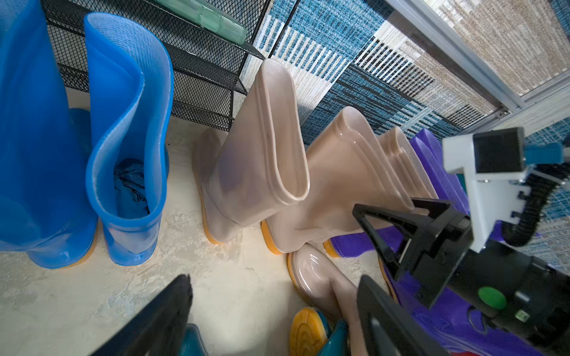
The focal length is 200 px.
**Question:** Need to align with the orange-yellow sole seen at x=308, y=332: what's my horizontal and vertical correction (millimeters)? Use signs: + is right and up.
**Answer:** +53, -267

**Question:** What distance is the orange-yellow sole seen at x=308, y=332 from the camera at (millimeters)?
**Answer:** 316

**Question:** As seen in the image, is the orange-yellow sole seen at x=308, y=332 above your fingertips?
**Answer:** no

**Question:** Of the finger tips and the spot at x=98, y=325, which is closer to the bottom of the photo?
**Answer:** the spot at x=98, y=325

